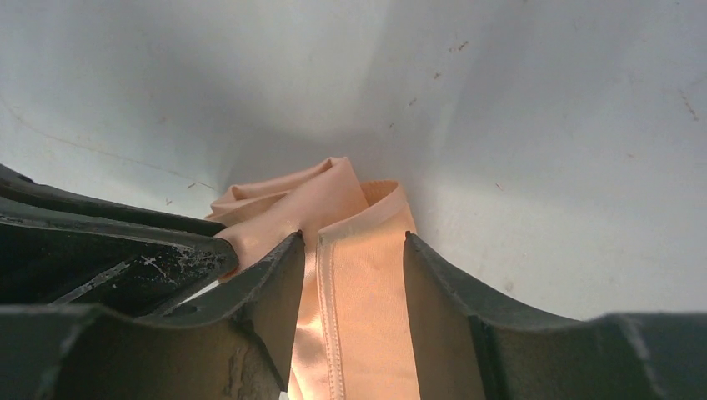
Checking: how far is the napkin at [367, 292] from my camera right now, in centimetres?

17.5 centimetres

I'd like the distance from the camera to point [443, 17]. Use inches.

6.1 inches

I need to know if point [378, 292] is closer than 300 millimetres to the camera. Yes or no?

yes

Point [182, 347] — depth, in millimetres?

45 millimetres

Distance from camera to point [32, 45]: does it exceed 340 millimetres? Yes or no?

no

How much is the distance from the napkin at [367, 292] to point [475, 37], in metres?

0.125 metres

